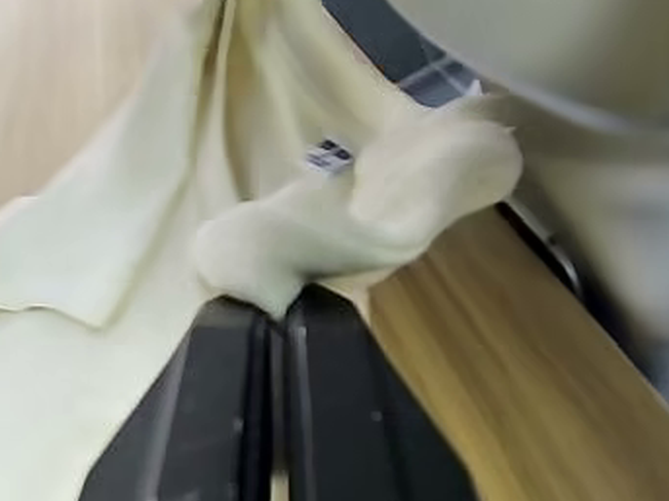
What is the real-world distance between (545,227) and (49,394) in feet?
0.497

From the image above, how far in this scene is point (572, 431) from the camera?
5.25 inches

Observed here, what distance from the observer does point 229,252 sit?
0.283 ft

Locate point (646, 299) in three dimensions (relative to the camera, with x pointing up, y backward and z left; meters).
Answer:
(-0.011, -0.148, -0.072)

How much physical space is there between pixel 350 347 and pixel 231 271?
0.073 ft

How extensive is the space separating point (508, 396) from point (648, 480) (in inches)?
1.18

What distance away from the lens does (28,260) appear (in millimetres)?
216

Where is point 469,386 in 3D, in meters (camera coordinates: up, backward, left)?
(-0.032, -0.146, -0.032)

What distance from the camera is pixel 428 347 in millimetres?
156

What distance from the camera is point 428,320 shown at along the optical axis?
16.1cm

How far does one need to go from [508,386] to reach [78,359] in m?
0.126

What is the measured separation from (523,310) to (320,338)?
0.094 metres

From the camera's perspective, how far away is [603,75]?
0.364ft

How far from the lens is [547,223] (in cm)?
16.1

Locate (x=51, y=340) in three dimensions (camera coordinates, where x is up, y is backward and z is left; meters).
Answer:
(-0.030, -0.190, 0.095)

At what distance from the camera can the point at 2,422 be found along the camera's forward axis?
0.174 meters

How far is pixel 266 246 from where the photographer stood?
8.7cm
